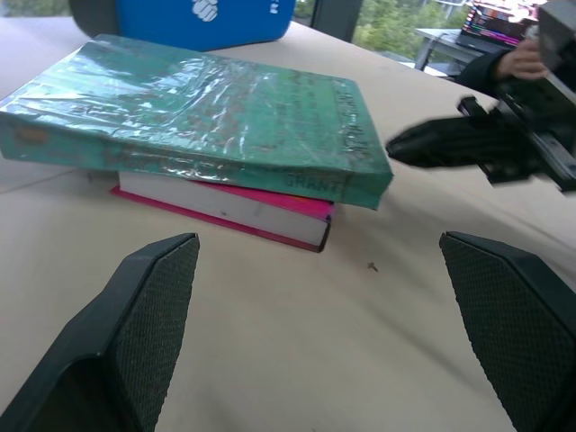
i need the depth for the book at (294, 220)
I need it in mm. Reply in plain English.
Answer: The book at (294, 220) appears at a camera distance of 220 millimeters.
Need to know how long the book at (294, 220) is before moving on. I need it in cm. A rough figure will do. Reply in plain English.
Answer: End to end, the book at (294, 220) spans about 14 centimeters.
